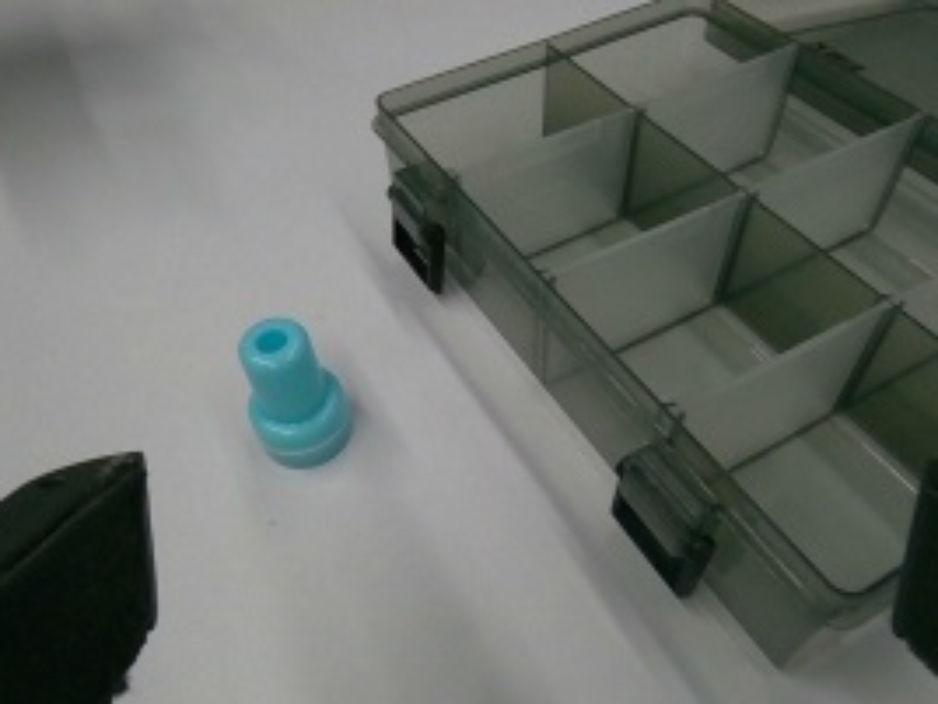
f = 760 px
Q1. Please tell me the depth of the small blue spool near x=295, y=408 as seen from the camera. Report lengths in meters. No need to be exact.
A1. 0.19 m

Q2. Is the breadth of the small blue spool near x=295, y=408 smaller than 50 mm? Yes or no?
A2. yes

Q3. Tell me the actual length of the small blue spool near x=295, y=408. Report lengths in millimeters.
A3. 39 mm

